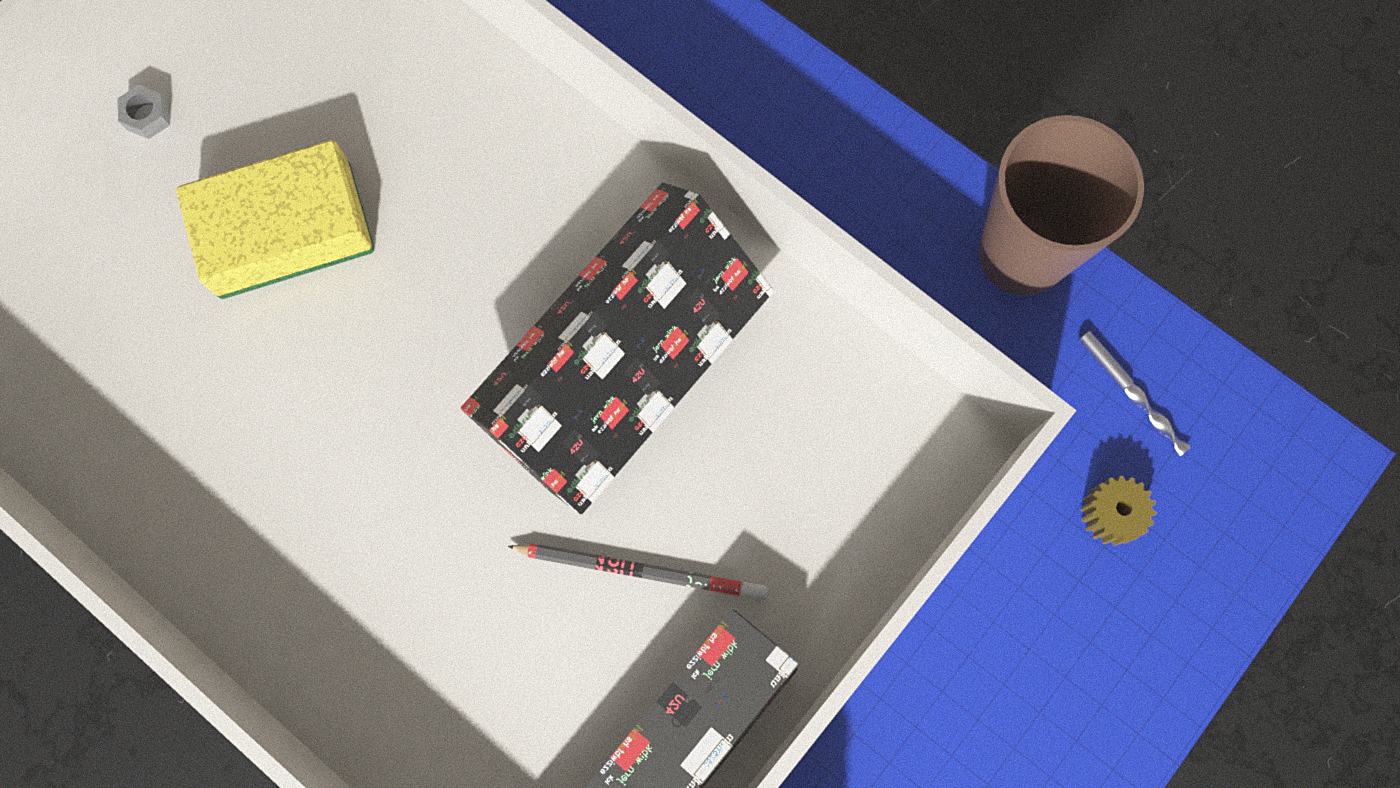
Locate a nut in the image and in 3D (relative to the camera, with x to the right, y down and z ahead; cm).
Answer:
[136, 102], at (-33.8, -17.5, 81.8)

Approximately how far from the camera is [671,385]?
74.9cm

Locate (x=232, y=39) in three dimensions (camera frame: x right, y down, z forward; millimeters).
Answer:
(-286, -217, 835)

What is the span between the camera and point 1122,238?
173.6 centimetres

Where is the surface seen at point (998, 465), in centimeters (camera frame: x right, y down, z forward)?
(16.9, 4.1, 77.2)

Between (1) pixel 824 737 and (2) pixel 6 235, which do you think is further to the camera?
(2) pixel 6 235

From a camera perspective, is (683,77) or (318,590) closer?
(318,590)

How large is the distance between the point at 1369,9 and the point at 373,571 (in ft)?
5.307

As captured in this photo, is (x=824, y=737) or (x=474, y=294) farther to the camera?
(x=474, y=294)

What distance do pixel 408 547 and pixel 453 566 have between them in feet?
0.091

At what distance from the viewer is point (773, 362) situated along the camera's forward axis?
78.6cm

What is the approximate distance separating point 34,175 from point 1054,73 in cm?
133.3

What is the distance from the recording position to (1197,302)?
171.6cm

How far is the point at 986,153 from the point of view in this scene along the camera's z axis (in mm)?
1763

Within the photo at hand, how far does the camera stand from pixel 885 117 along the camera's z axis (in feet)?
2.704

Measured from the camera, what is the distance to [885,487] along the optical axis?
76.9 centimetres

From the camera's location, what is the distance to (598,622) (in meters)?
0.752

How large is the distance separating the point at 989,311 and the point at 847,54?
3.535 feet
